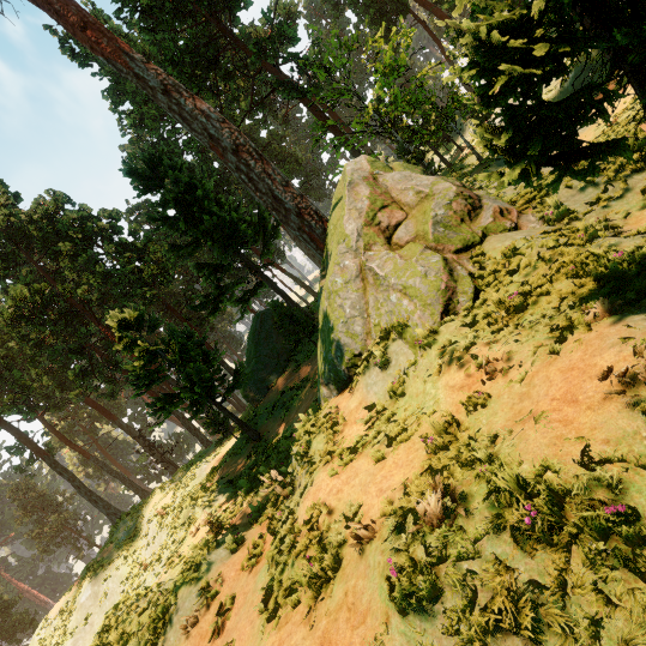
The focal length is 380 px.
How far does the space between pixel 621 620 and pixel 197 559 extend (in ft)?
33.8

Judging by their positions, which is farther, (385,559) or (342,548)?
(342,548)

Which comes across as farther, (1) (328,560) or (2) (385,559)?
(1) (328,560)

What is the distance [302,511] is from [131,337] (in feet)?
40.5

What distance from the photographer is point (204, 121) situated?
598 inches

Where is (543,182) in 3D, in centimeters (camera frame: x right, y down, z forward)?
(578, -369, 999)

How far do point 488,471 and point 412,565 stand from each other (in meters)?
1.25

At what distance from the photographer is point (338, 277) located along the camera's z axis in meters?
11.2

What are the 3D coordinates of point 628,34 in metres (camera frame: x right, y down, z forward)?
(2.59, -2.45, 3.20)

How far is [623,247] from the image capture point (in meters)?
6.45

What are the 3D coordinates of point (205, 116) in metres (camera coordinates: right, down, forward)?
(-4.74, -8.32, 15.17)

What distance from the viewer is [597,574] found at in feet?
10.3

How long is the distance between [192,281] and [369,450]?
53.0 m

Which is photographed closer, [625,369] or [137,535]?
[625,369]

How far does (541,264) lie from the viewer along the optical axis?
291 inches

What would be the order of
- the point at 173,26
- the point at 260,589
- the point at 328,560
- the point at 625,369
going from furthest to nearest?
1. the point at 173,26
2. the point at 260,589
3. the point at 328,560
4. the point at 625,369

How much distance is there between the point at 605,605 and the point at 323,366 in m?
9.10

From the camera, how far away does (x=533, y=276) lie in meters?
7.36

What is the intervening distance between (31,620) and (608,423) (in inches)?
2887

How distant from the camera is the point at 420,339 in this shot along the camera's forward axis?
787 cm

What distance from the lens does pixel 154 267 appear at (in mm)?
29373

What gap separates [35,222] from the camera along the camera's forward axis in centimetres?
2921

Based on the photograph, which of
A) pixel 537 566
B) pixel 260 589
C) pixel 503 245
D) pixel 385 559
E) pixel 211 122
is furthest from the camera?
pixel 211 122
